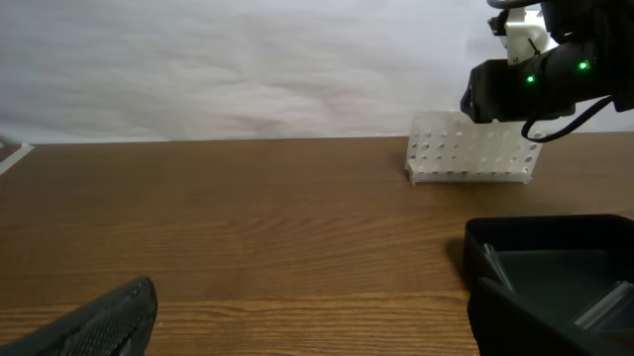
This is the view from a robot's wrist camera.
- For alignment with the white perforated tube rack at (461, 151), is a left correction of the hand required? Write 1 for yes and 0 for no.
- 0
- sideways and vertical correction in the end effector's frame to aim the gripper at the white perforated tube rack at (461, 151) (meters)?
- 0.207 meters right, 0.096 meters down.
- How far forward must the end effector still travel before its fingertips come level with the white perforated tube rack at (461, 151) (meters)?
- 0.368 meters forward.
